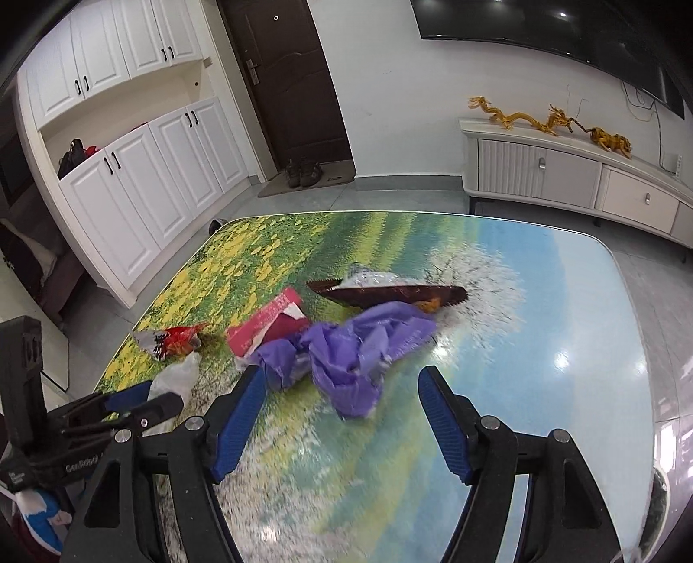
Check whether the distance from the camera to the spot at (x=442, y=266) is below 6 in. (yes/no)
No

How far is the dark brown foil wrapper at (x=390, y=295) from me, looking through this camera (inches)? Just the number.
7.4

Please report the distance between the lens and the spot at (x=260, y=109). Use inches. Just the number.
70.0

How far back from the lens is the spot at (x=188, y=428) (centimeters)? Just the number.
6.9

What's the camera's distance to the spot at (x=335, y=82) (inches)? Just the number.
39.8

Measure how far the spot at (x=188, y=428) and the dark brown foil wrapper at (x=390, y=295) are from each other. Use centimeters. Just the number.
15.4

